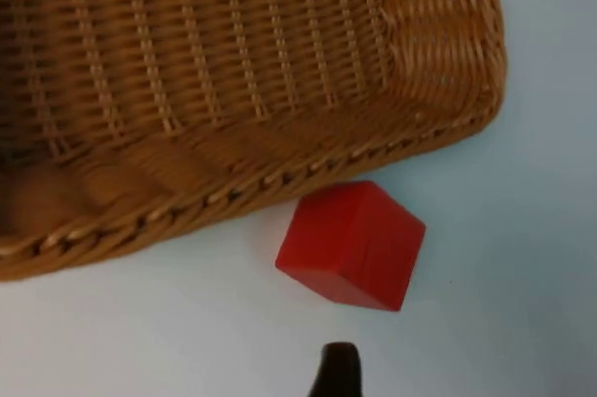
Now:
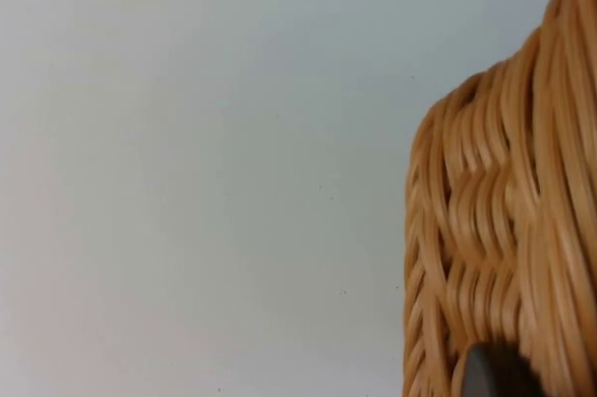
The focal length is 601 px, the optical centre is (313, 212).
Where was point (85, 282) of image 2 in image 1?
out of view
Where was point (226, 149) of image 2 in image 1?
out of view
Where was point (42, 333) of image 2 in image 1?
out of view
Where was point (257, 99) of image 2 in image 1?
out of view
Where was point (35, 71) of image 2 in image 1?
out of view
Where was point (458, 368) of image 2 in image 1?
moved
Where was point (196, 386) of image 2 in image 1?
out of view
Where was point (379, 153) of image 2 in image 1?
out of view
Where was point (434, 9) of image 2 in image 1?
out of view
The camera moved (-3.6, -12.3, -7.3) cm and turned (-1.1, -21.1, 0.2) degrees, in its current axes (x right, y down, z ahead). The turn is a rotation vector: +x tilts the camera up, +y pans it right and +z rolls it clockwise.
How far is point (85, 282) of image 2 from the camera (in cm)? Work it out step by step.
Match in image 1: out of view, so can't triangulate
Depth: about 30.4 cm
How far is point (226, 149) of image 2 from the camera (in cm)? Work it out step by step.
Match in image 1: out of view, so can't triangulate
Depth: about 32.6 cm
